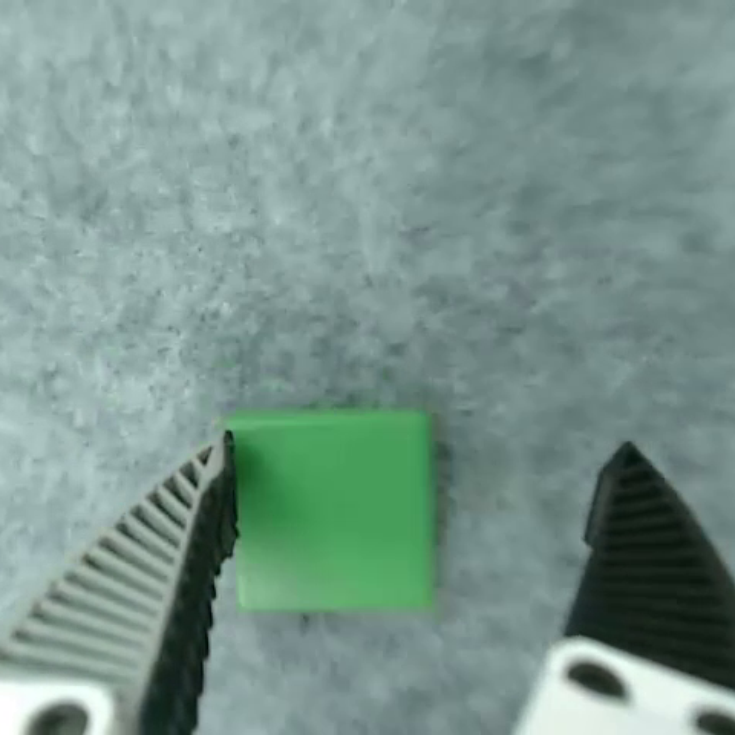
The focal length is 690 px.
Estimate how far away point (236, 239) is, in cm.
12.6
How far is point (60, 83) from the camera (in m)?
0.123
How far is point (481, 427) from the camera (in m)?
0.129
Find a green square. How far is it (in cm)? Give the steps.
Pixel: (333, 510)
Opposite edges: (334, 411), (337, 610)
Apparent span = sqrt((337 - 334)**2 + (610 - 411)**2) = 199 px
Actual span ~ 3.6 cm
Distance = focal length * actual span / apparent span = 690 * 3.6 / 199 = 12.5 cm
